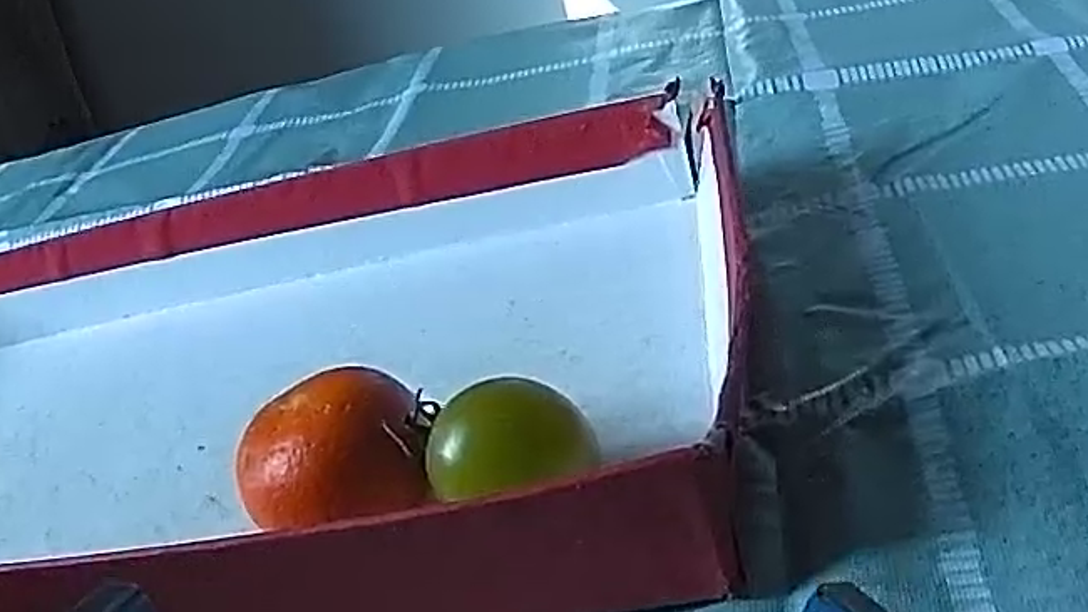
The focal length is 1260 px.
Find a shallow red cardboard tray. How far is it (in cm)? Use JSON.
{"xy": [581, 236], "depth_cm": 37.9}
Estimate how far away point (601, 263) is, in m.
0.36
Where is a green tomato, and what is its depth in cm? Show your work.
Pixel: (508, 432)
Opposite edges: (425, 453), (580, 415)
Span in the image = √((580 - 425)² + (453 - 415)²) = 160 px
Real span ≈ 3.2 cm
Distance from the camera = focal length · real span / span in the image = 1260 · 3.2 / 160 = 25.2 cm
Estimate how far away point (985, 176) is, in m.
0.35
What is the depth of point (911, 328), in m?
0.29
